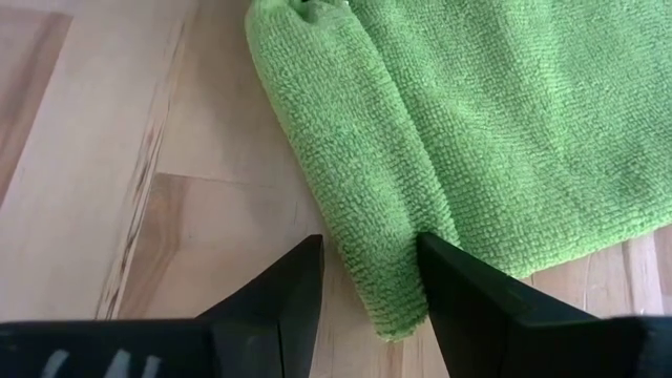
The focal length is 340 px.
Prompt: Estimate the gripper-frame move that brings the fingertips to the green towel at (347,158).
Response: left by 8 mm / up by 26 mm / forward by 12 mm

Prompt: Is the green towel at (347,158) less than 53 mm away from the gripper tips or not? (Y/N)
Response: Y

